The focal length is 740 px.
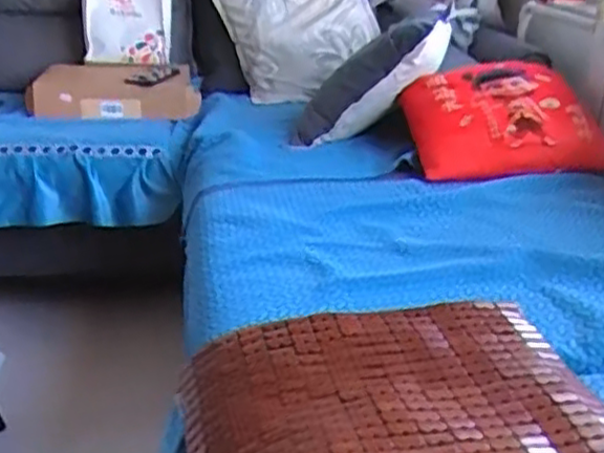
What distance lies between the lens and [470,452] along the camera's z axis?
2.166 ft

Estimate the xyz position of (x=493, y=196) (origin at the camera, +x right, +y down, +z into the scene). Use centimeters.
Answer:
(32.5, -5.0, 127.0)

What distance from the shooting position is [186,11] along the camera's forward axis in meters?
2.138

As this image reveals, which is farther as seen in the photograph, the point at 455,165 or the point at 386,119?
the point at 386,119

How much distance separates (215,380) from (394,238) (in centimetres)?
40.4

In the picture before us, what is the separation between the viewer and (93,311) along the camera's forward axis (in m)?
1.810

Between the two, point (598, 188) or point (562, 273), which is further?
point (598, 188)

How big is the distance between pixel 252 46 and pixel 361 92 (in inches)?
24.89

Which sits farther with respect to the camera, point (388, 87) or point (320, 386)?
point (388, 87)

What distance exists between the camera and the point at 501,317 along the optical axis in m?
0.901

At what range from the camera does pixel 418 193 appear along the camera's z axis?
128.4 cm

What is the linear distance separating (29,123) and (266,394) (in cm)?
134.5

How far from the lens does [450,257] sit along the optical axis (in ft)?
3.425

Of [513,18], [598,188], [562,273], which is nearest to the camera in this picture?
[562,273]

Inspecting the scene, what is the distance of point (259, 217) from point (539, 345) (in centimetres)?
50.4

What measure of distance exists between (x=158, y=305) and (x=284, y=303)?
3.023 ft

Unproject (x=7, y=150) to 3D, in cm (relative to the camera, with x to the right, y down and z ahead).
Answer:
(-64.0, -16.5, 162.1)

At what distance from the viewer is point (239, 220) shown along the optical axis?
1.181 meters

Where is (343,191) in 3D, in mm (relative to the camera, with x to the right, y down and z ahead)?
(72, -61, 1309)

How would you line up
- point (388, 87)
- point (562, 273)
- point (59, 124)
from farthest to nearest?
point (59, 124), point (388, 87), point (562, 273)

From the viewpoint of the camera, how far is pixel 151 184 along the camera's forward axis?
163.5cm

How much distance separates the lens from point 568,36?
1.755 meters

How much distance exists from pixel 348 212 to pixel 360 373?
47.4 cm
